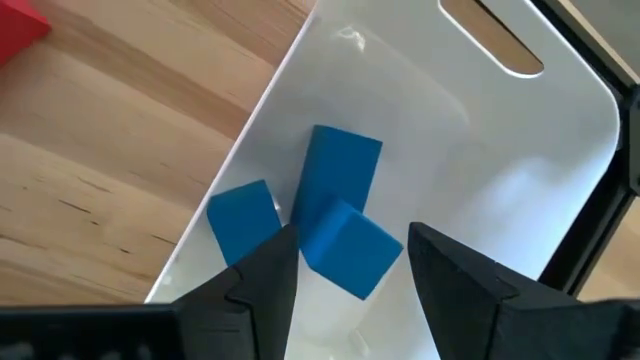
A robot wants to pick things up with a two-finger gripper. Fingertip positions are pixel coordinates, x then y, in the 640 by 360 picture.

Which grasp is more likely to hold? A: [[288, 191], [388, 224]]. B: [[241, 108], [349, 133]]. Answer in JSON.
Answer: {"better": "A", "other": "finger_hits_object"}

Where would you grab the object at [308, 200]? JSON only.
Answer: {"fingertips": [[287, 180], [387, 233]]}

